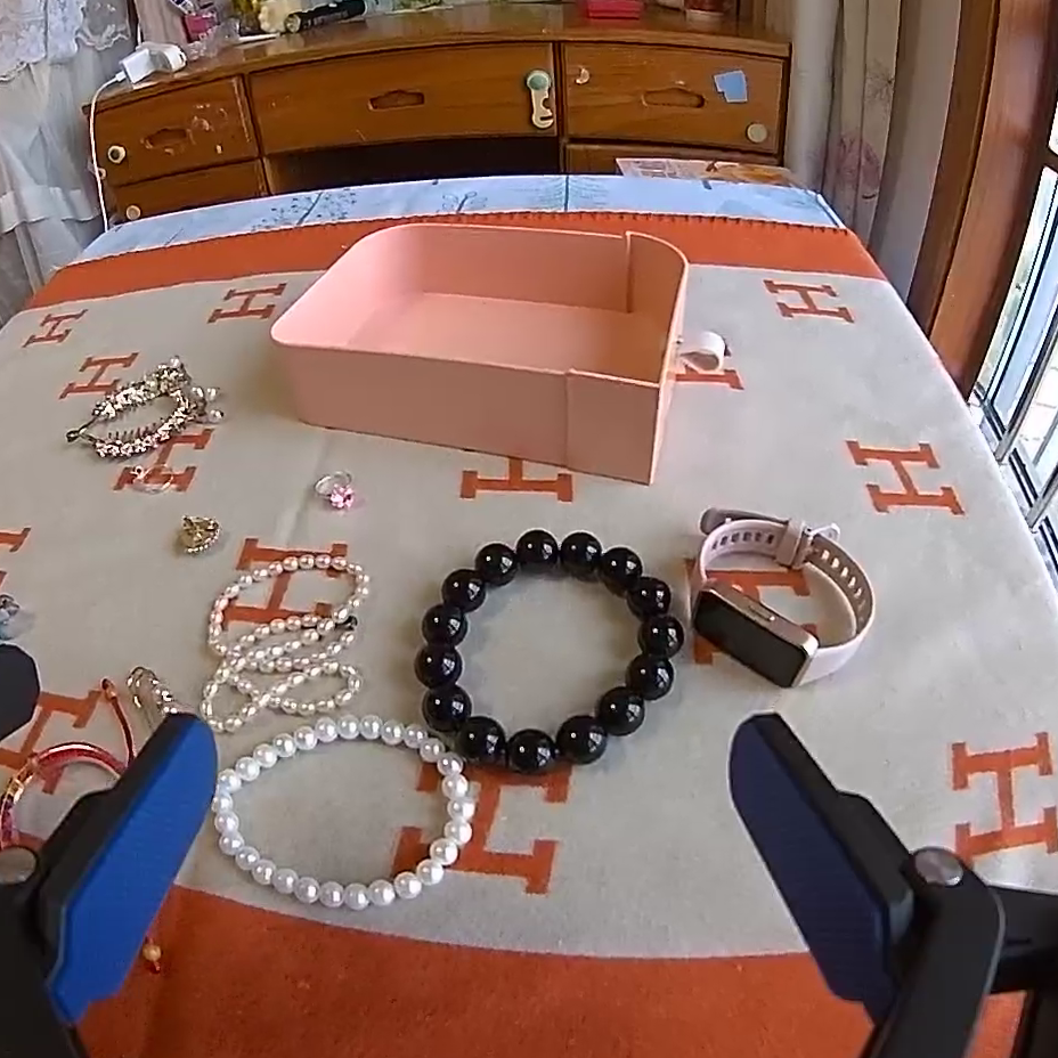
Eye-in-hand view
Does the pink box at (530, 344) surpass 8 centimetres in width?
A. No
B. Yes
B.
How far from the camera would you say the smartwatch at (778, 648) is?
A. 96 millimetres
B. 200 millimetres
B.
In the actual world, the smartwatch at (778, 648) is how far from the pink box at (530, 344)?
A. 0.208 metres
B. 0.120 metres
A.
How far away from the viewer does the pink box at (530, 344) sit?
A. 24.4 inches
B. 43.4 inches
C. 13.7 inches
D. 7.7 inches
C.
